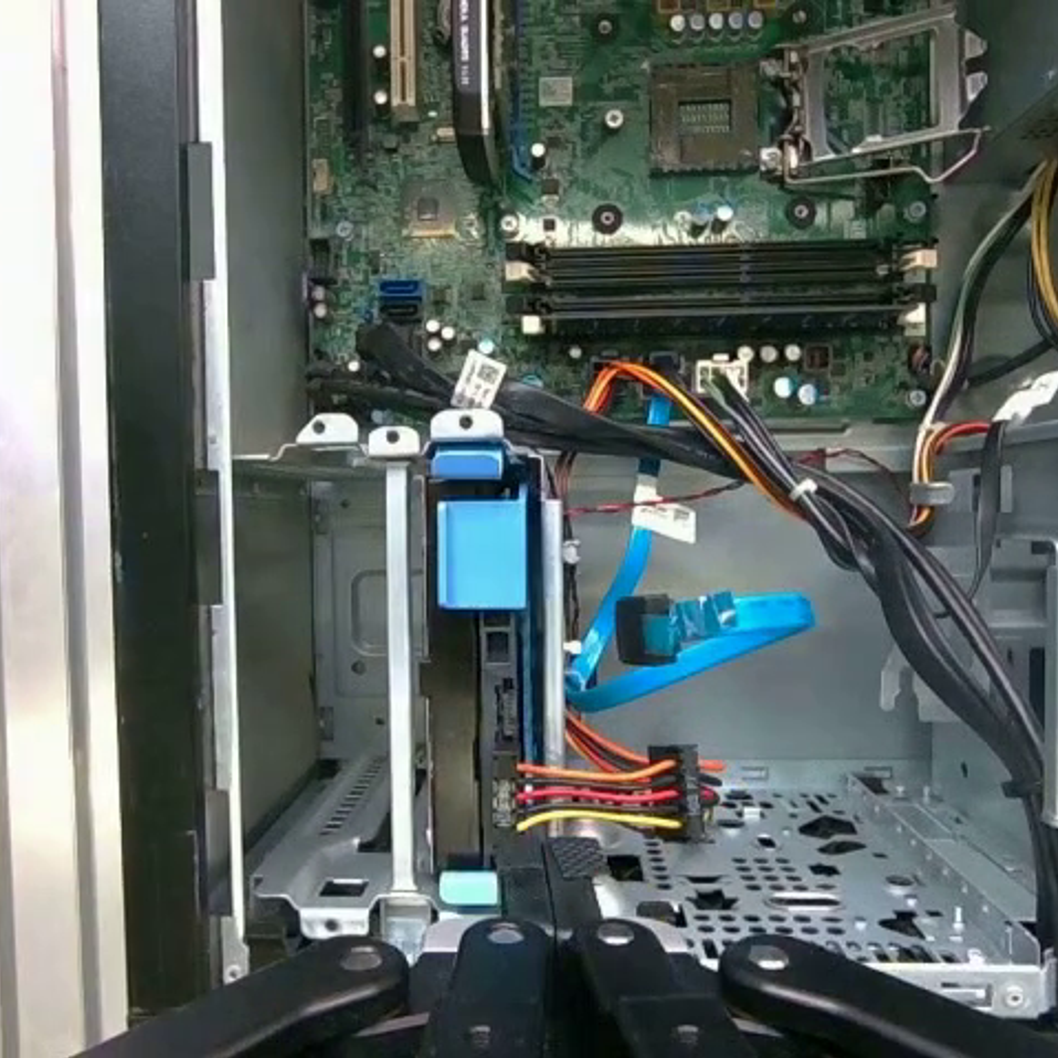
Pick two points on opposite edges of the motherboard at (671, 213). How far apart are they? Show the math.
True size ≈ 24.3 cm
Edges: (310, 213), (933, 213)
Size in the image = 933 - 310 = 623 px
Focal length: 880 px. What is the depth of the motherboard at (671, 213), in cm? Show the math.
Depth = focal length × true size / size in the image = 880 × 24.3 / 623 = 34.3 cm
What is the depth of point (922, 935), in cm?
22.9
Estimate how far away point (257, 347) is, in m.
0.292
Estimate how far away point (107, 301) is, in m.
0.199
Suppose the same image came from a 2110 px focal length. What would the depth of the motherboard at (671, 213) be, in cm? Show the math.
Depth = focal length × true size / size in the image = 2110 × 24.3 / 623 = 82.3 cm
